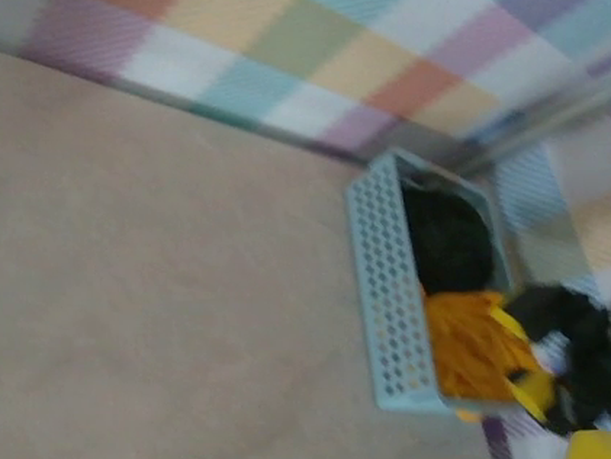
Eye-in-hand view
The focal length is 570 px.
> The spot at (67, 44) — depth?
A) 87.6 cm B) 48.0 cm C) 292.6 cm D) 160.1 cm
B
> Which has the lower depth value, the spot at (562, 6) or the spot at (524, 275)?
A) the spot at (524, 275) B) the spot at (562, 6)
B
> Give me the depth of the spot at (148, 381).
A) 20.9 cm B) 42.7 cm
B
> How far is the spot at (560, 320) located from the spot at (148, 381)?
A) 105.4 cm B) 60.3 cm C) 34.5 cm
C
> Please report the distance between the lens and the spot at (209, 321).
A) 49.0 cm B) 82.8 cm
A
